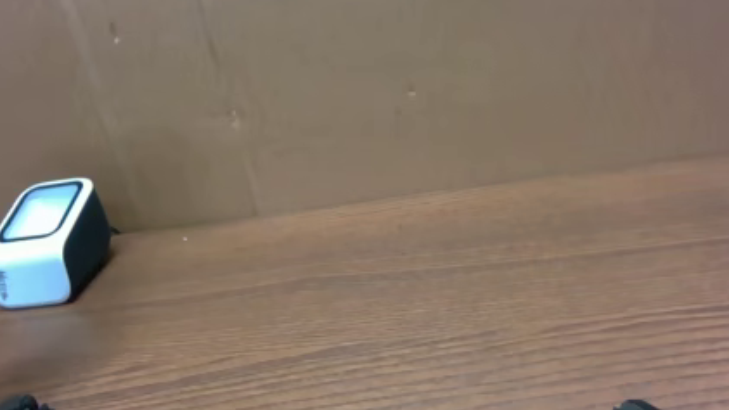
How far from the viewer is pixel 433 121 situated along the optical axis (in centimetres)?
60.4

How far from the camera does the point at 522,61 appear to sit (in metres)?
0.574

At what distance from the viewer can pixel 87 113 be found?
2.017 ft

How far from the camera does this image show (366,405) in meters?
0.349

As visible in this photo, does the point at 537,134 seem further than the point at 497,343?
Yes

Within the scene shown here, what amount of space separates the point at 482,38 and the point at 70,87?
1.448ft

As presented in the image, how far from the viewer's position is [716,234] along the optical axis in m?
0.466

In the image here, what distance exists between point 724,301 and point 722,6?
0.313 m

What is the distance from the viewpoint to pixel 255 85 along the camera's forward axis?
1.951ft

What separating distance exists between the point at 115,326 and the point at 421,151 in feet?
1.161

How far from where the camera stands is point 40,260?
20.29 inches

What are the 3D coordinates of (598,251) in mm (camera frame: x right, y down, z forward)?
(192, 39, 469)

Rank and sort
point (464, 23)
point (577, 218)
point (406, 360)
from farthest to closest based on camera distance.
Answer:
point (464, 23)
point (577, 218)
point (406, 360)

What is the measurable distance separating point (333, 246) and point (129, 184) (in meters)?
0.272

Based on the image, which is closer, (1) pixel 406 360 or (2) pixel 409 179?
(1) pixel 406 360

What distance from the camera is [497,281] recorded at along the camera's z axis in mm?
452

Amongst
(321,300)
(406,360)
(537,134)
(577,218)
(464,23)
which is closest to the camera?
(406,360)

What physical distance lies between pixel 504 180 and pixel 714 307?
27.5 cm

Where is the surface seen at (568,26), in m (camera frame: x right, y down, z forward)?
(0.198, -0.173, 0.558)

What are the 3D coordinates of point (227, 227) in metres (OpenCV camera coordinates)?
(-0.157, 0.026, 0.639)

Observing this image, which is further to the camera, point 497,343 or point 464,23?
point 464,23

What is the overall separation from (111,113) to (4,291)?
21.7 centimetres

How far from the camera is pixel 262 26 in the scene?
569 millimetres
